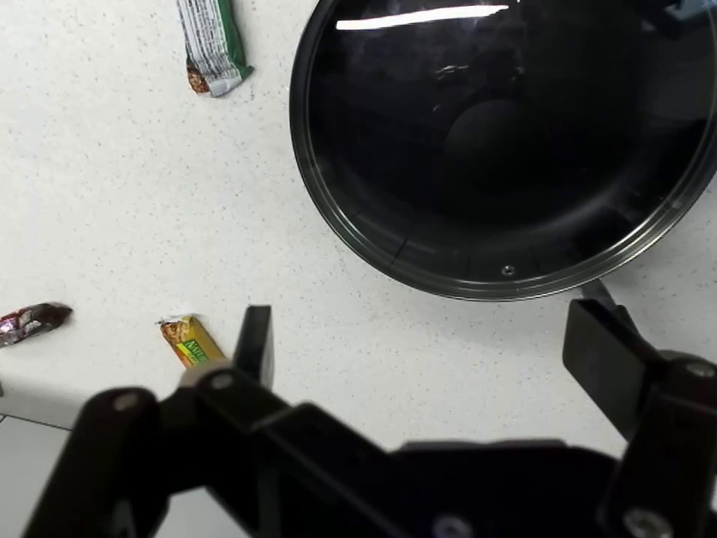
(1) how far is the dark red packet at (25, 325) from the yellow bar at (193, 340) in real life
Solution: 0.210 m
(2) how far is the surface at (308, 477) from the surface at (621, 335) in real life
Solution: 0.091 m
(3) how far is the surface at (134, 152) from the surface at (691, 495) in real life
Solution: 0.506 m
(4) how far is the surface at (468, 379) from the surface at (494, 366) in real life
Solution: 0.031 m
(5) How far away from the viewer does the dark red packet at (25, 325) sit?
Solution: 0.601 m
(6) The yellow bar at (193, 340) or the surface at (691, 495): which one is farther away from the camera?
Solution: The yellow bar at (193, 340)
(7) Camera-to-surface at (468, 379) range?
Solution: 0.563 m
